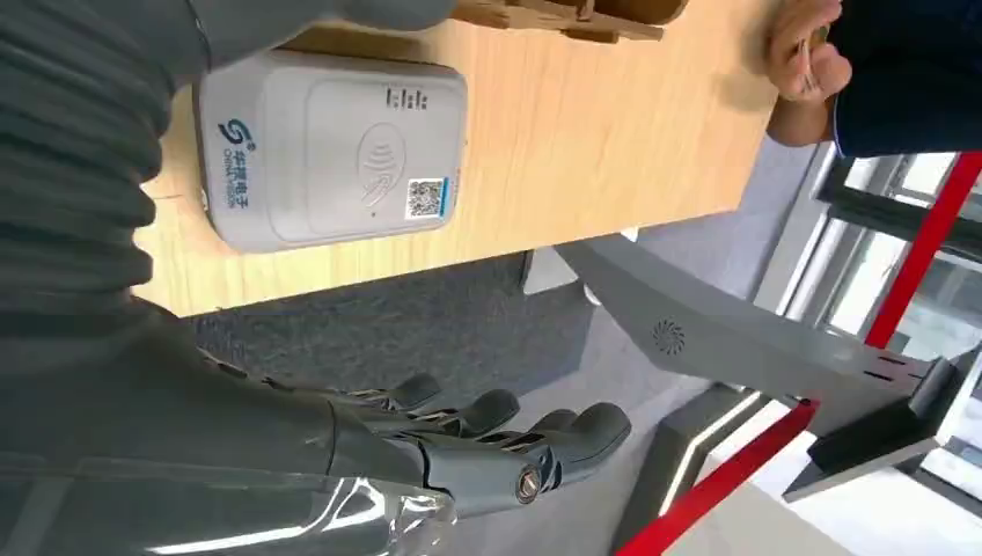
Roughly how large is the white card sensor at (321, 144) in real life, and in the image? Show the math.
True span: about 13.0 cm
Endpoints: (200, 161), (464, 126)
Span in pixels = sqrt((464 - 200)^2 + (161 - 126)^2) = 266 px
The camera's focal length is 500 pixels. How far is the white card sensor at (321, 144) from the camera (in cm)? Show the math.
Distance = focal length * true span / span in pixels = 500 * 13.0 / 266 = 24.4 cm
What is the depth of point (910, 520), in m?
2.81
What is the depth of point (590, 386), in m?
2.29
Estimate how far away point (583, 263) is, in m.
1.46
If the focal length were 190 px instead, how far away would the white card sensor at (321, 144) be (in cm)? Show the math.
Distance = focal length * true span / span in pixels = 190 * 13.0 / 266 = 9.3 cm
